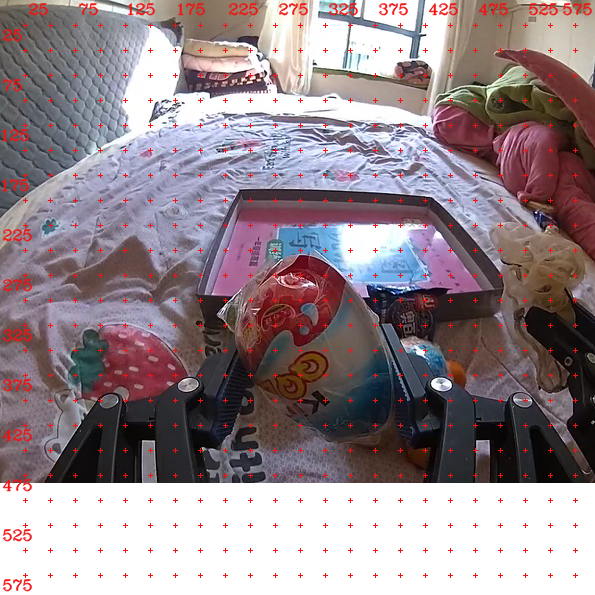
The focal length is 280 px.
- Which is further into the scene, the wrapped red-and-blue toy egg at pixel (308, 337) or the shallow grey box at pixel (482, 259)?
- The shallow grey box
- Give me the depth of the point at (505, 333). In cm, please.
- 22.1 centimeters
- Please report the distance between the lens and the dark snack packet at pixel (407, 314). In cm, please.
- 19.7 centimeters
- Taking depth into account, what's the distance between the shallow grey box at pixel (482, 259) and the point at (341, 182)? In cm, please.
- 30.4 centimeters
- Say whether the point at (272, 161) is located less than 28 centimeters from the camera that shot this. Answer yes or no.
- No
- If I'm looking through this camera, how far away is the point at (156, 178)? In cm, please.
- 47.9 centimeters
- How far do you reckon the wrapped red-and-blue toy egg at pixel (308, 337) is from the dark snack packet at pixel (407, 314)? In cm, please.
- 14.6 centimeters
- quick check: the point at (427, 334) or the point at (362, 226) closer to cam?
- The point at (427, 334)
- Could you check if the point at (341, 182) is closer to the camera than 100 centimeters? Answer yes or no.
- Yes
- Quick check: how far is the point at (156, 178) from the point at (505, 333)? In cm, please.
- 58.3 centimeters
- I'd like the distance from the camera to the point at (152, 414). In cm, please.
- 6.2 centimeters
